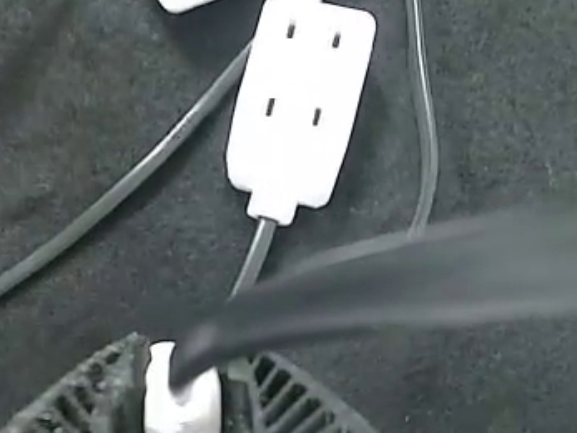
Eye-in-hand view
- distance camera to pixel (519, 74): 21.4 centimetres
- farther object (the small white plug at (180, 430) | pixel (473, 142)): pixel (473, 142)
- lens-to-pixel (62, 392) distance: 11.1 centimetres
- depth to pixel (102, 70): 21.4 centimetres
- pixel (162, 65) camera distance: 21.5 centimetres
